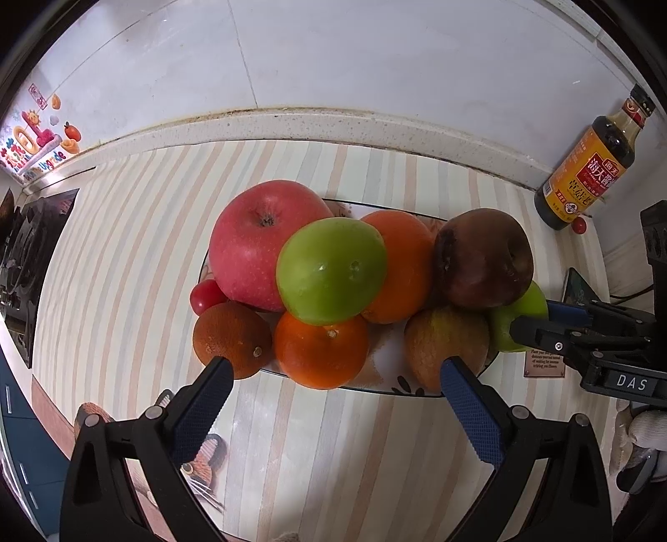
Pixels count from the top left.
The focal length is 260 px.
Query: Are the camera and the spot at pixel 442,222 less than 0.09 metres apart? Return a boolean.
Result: False
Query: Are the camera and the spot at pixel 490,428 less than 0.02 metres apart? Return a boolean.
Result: False
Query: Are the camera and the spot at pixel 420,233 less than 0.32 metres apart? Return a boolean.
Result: True
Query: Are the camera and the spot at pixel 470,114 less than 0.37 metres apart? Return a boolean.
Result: True
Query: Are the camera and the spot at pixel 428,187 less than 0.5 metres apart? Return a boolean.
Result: True
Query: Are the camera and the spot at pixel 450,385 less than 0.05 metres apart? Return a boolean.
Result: False
